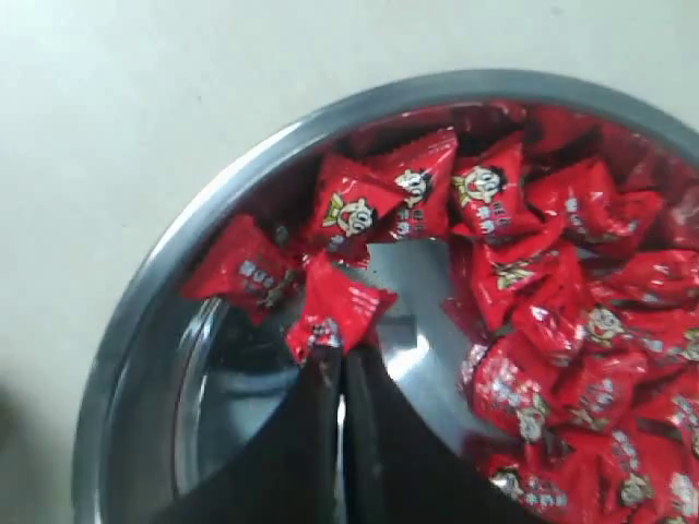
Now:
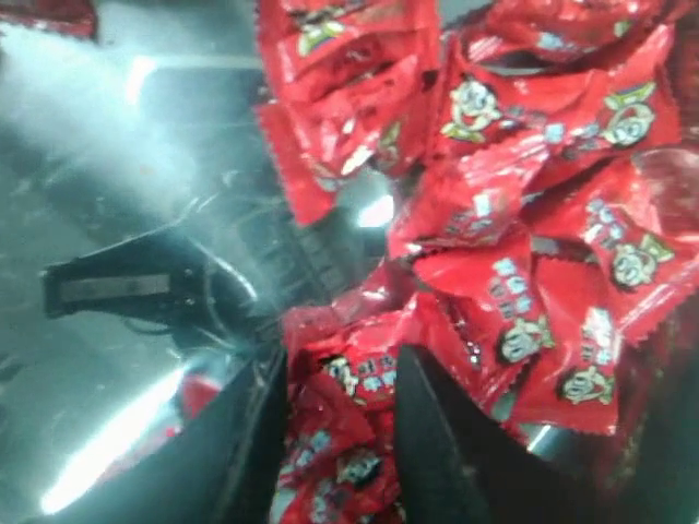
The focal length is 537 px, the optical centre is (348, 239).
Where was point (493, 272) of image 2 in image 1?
[613, 438]
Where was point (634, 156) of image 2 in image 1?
out of view
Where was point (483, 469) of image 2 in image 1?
on the gripper
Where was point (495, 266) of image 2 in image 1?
[614, 434]
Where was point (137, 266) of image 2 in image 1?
hidden
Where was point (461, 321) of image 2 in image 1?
[591, 471]
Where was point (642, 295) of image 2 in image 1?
out of view
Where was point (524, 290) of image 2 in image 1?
[633, 454]
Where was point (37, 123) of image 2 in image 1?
hidden
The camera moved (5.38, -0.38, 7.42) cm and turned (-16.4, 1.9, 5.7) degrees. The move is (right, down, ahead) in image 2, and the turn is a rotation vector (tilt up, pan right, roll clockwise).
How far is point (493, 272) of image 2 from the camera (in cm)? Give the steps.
Match in image 1: (613, 438)
Lens distortion: small
With the camera's turn undone = (613, 438) rotated by (16.4, -1.9, -5.7) degrees = (588, 250)
Disparity in x = 588 - 493 = 95 px
Pixels from centre = 588 - 348 = 240 px
Depth = (focal length * move right - pixels from centre * move ahead) / disparity = (537 * 5.38 - 240 * 7.42) / 95 = (2889.06 - 1780.8) / 95 = 1108.26 / 95 = 11.7 cm
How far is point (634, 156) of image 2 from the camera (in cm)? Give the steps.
Match in image 1: out of view, so can't triangulate
Depth ≈ 12.5 cm
